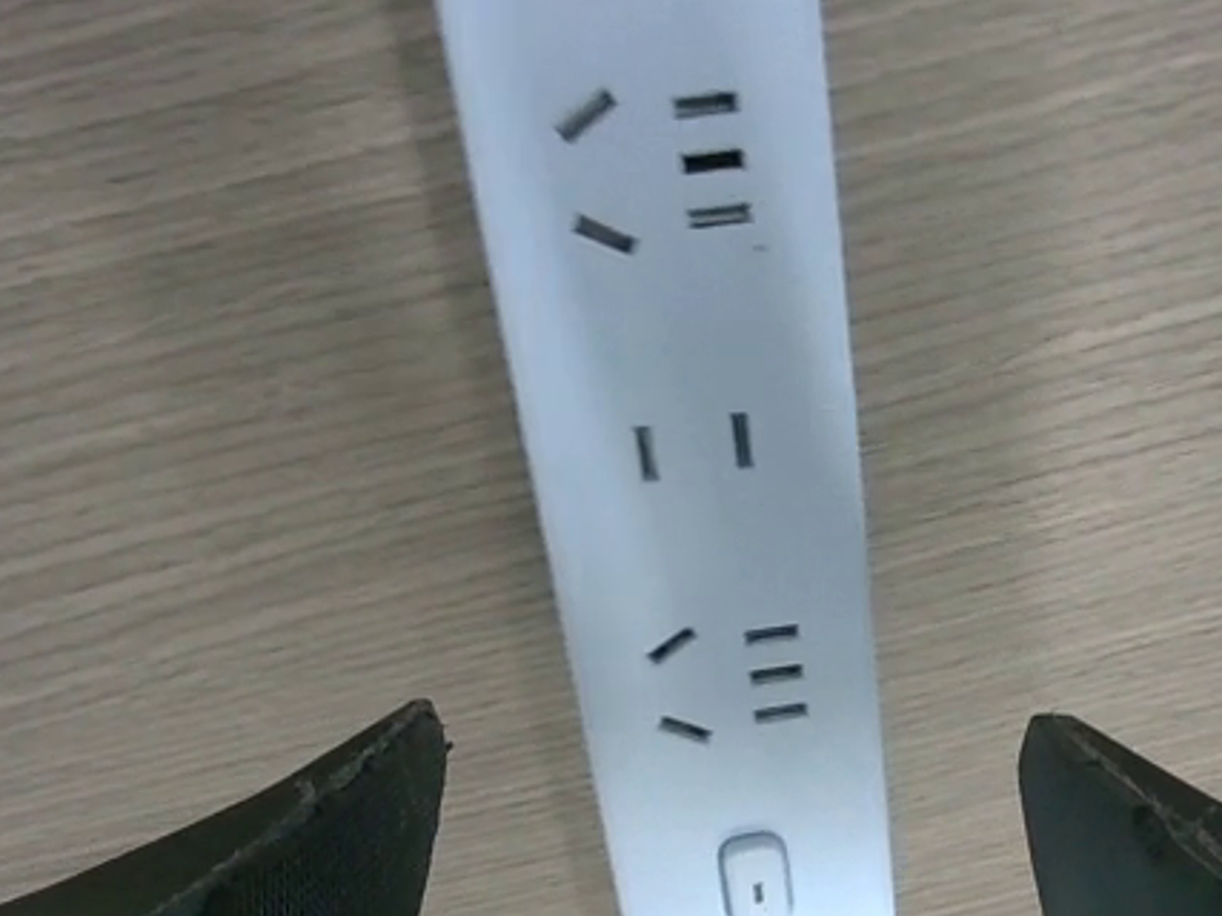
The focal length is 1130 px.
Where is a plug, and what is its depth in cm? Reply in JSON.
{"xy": [633, 50], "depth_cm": 12.9}
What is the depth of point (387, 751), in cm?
13.0
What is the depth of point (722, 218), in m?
0.138
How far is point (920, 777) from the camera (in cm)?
20.4
